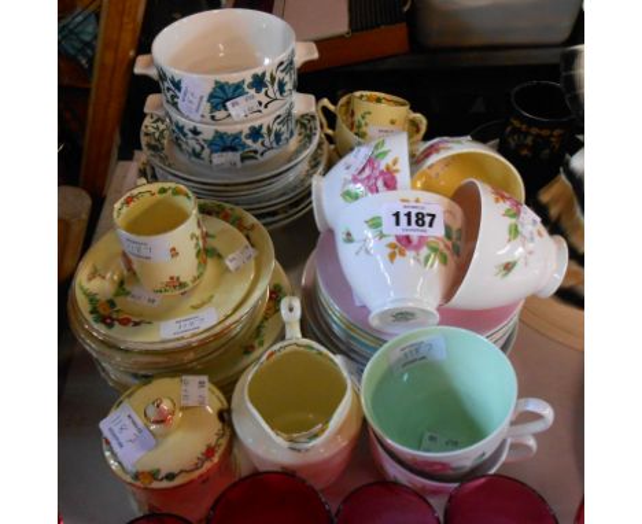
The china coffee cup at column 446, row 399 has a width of 97 millimetres.
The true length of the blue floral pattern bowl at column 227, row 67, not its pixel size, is 136 millimetres.
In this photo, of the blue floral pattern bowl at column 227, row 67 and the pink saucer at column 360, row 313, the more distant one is the blue floral pattern bowl.
